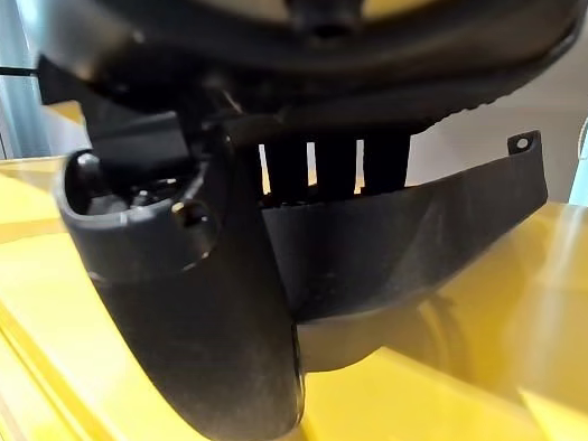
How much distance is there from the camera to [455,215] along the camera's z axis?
0.092 meters

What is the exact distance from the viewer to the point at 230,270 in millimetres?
56

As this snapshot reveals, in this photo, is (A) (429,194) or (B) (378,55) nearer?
(B) (378,55)

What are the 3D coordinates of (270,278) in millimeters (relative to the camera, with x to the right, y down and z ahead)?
(-4, 11, 62)

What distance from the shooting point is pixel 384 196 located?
79 mm

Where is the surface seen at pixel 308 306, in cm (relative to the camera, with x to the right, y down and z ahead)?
(0.3, 1.9, 7.5)

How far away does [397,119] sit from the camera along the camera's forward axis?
67mm

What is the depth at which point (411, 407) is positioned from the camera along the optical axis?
4.76 inches

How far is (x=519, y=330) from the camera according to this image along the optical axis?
0.522 feet

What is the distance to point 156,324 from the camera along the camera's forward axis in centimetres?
5.7

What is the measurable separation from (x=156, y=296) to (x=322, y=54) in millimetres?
46

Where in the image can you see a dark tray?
[434,226]

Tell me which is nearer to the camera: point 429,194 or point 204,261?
point 204,261

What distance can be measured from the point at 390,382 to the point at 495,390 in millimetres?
41

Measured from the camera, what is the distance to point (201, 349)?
0.198ft

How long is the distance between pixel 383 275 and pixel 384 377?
0.246 feet
